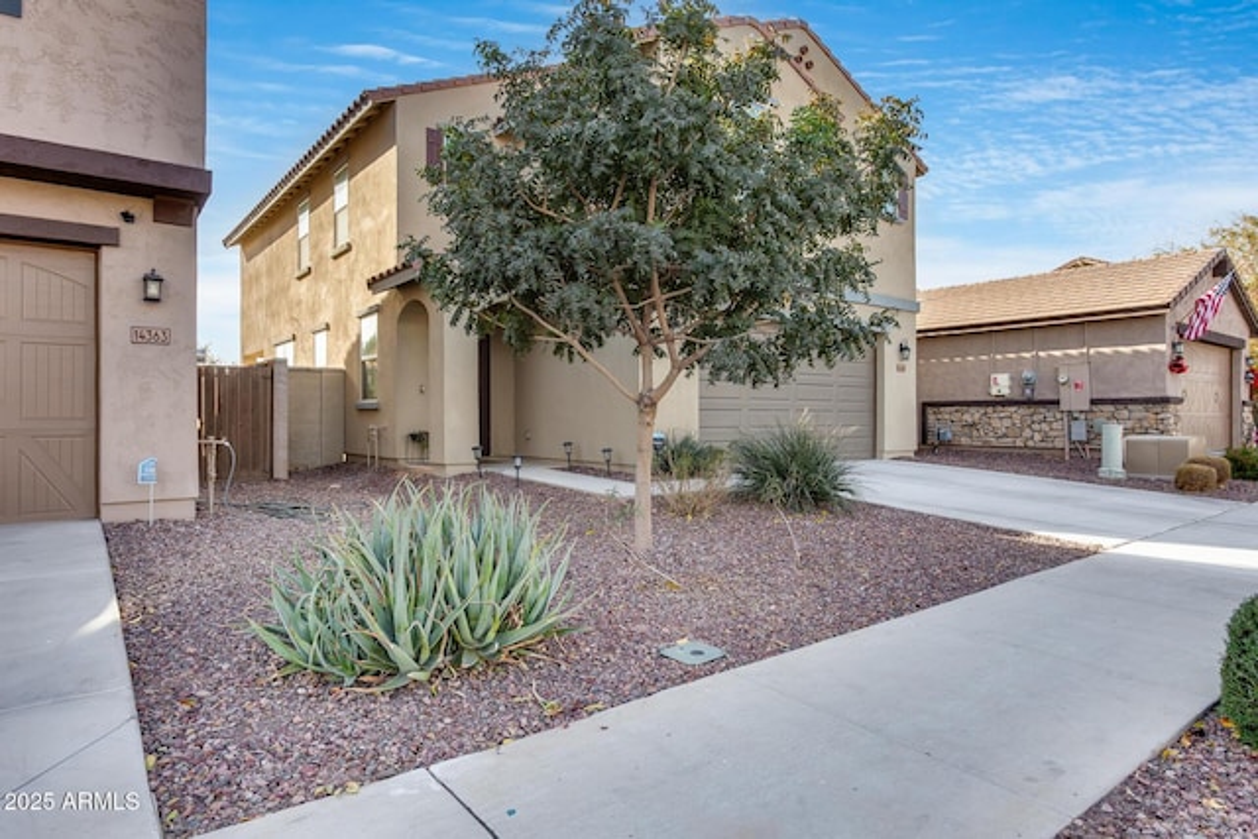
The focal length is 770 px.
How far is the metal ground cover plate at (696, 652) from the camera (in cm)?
437.9
